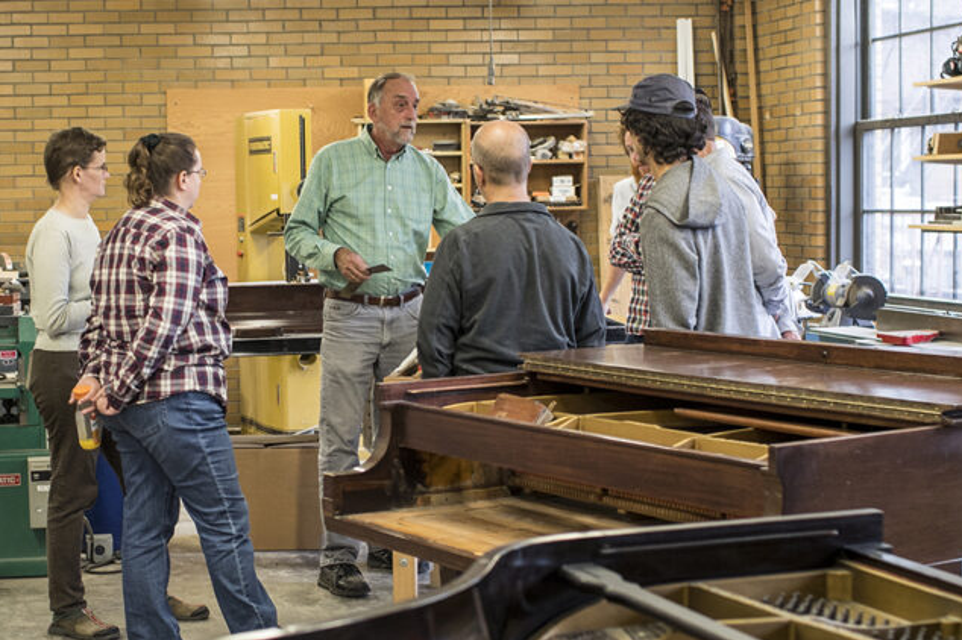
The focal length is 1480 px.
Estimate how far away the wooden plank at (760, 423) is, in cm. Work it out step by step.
Edge pixels: (673, 410), (849, 436)
Real size: about 35.5 cm
Apparent size = sqrt((849 - 673)^2 + (436 - 410)^2) = 178 px
Distance = focal length * real size / apparent size = 1480 * 35.5 / 178 = 295.2 cm
